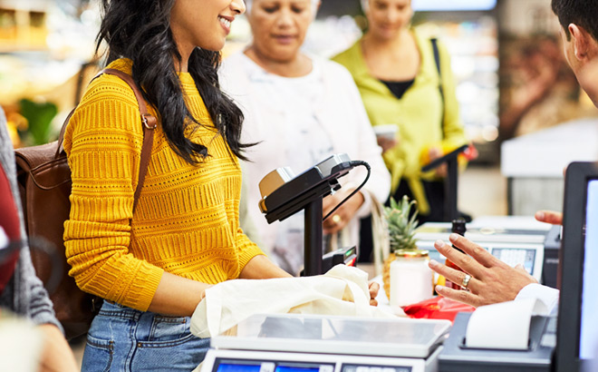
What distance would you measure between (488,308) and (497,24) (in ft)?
37.3

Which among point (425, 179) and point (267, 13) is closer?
point (267, 13)

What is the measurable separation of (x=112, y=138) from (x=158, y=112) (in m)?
0.16

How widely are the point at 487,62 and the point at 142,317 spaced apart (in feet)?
36.8

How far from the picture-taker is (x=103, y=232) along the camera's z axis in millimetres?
1593

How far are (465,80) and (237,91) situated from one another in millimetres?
9831

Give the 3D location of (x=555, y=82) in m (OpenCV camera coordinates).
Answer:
(3.94, -1.59, 11.58)

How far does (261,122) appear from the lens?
292 cm

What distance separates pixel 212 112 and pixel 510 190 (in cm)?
341

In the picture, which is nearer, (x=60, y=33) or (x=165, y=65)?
(x=165, y=65)

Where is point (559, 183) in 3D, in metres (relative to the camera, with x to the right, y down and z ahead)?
(1.68, -0.01, 4.85)

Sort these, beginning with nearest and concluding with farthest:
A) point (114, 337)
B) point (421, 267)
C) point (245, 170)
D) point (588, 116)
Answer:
point (114, 337), point (421, 267), point (245, 170), point (588, 116)

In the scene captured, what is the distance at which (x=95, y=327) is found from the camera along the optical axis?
174 centimetres

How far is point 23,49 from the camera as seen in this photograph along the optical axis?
689 centimetres

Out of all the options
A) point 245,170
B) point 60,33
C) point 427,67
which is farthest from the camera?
point 60,33

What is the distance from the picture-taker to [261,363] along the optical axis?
1119mm

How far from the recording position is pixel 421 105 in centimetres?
364

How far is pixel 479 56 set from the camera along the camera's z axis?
12133 mm

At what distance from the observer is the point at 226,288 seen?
4.80ft

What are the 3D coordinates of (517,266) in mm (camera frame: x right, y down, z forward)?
(499, 183, 1719)

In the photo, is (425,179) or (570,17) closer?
(570,17)

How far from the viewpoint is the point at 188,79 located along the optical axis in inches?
76.9

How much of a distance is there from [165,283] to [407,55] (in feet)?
7.95
